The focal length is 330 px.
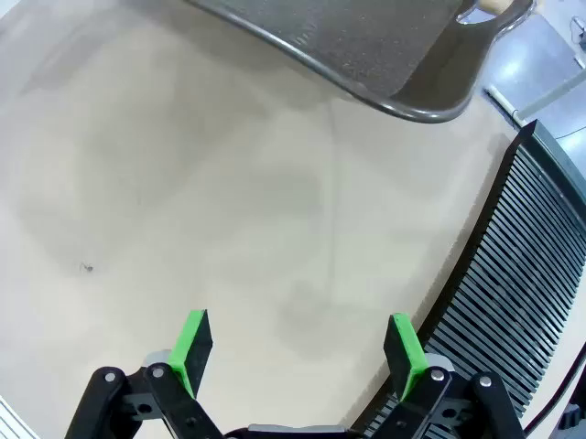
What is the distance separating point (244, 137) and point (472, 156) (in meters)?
0.242

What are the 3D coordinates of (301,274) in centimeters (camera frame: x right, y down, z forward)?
(0.7, 3.9, 26.7)

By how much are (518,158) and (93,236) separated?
0.431m

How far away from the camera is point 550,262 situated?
0.936ft

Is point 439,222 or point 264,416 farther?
point 439,222

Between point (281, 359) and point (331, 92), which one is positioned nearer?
point (281, 359)

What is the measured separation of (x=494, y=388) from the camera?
0.080 m

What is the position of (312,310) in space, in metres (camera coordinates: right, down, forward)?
(0.016, 0.069, 0.264)

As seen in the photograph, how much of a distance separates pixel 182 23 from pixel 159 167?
16.9 centimetres

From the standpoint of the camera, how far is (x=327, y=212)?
0.915 feet

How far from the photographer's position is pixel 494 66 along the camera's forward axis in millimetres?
350

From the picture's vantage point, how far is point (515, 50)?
0.373m

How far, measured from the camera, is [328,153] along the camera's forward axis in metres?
0.288

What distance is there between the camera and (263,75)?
29.2 centimetres

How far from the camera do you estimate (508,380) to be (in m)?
0.257

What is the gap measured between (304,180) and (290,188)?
0.014m
